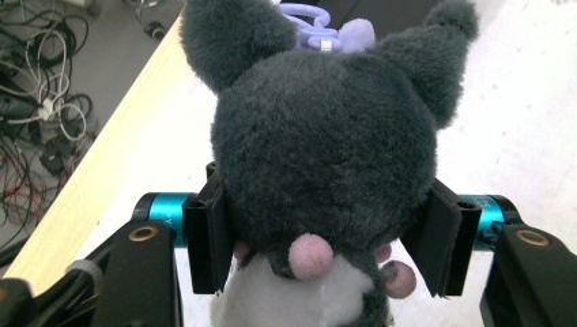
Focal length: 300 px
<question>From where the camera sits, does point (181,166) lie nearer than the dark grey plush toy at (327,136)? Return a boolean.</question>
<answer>False</answer>
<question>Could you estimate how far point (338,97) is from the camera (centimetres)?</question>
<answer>5.9 centimetres</answer>
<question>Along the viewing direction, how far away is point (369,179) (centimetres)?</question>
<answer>6.1 centimetres</answer>
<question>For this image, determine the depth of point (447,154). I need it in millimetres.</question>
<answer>271 millimetres</answer>
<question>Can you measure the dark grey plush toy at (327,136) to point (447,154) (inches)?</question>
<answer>10.0 inches</answer>
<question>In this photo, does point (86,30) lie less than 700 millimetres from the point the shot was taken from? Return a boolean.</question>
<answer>False</answer>
